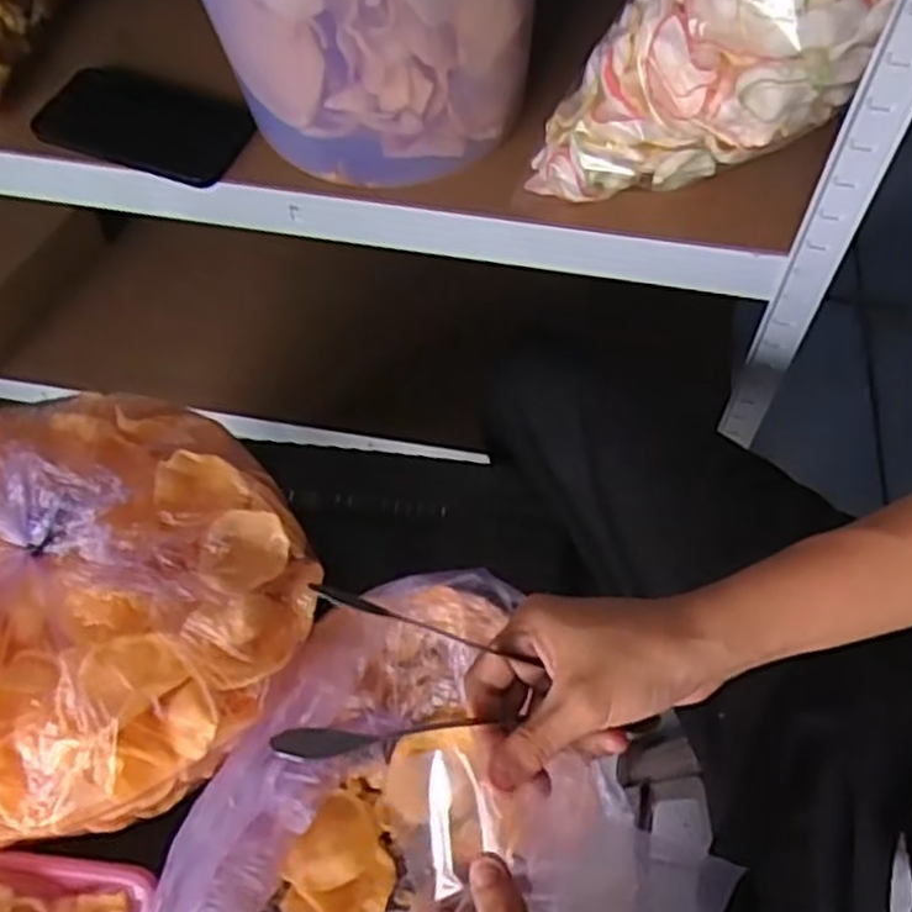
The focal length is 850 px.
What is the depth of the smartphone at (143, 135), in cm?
63.9
